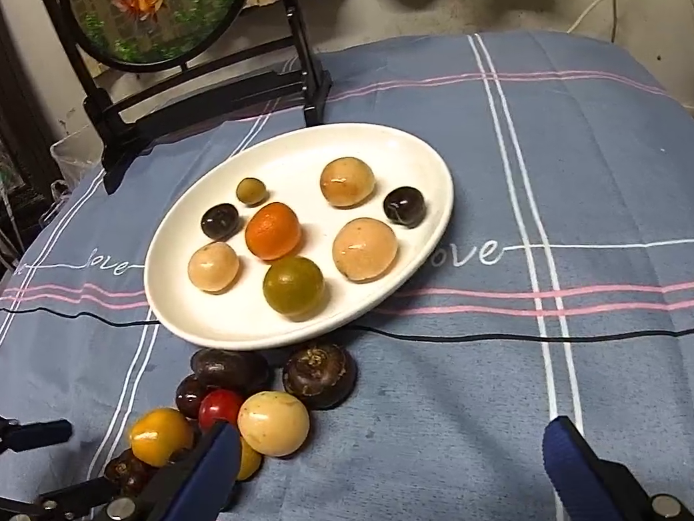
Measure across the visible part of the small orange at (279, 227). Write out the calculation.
Real size ≈ 4.3 cm
Opposite edges: (246, 244), (297, 218)
Size in the image = √((297 - 246)² + (244 - 218)²) = 57 px
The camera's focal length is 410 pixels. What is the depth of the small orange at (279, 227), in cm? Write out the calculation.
Depth = focal length × real size / size in the image = 410 × 4.3 / 57 = 30.9 cm
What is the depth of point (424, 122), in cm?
39.2
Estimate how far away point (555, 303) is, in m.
0.241
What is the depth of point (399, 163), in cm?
34.0
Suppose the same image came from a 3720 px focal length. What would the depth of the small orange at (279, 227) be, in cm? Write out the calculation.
Depth = focal length × real size / size in the image = 3720 × 4.3 / 57 = 280.6 cm
